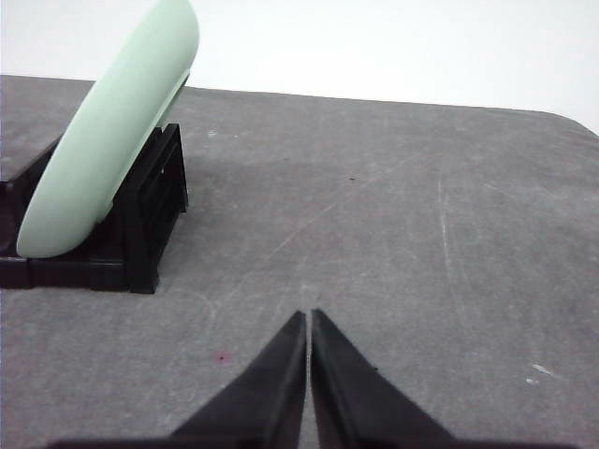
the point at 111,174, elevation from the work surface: 10.0 centimetres
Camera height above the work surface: 20.8 centimetres
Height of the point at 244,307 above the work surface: 0.0 centimetres
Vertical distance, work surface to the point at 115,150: 11.4 centimetres
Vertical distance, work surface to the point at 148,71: 14.9 centimetres
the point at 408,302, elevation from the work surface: 0.0 centimetres
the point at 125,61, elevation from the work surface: 15.4 centimetres
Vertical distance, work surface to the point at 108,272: 1.6 centimetres
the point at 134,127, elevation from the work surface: 12.3 centimetres
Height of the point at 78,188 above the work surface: 9.8 centimetres
